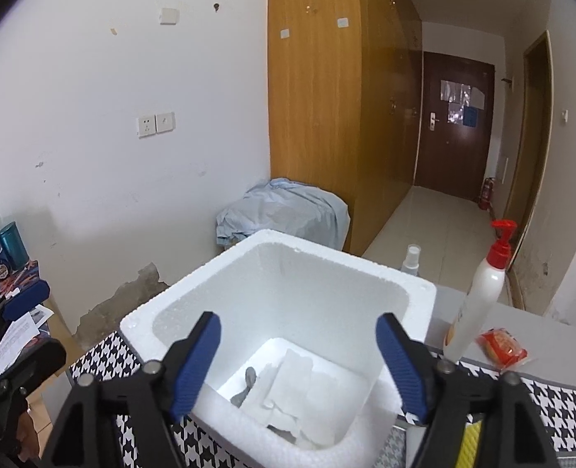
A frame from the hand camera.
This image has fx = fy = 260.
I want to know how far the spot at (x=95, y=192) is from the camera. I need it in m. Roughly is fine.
0.77 m

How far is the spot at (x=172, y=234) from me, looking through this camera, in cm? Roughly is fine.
115 cm

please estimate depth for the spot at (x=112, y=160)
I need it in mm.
801 mm

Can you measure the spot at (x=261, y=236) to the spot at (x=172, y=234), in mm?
1047 mm

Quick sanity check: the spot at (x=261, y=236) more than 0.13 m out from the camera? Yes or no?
yes

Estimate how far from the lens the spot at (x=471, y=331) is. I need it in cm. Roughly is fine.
23 cm

